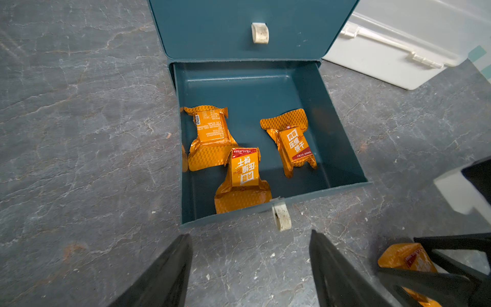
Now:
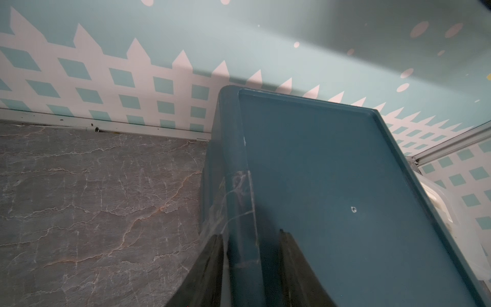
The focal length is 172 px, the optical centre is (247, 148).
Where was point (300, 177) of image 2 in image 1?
out of view
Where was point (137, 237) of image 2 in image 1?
[119, 43]
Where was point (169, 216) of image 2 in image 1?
[149, 33]
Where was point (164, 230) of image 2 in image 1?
[144, 41]
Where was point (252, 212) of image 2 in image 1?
moved
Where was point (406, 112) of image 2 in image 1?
out of view
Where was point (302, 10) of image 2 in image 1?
out of view
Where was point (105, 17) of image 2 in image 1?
out of view
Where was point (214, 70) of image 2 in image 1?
out of view
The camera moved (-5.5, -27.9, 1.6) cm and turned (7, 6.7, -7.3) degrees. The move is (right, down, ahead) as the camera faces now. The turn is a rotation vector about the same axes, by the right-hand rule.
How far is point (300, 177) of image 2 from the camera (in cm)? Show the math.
In image 1: out of view, so can't triangulate
Depth by eye ≈ 13.1 cm
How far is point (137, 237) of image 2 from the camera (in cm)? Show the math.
In image 1: (119, 43)
Lens distortion: small, but non-square pixels can throw off triangulation
Depth by eye ≈ 25.7 cm
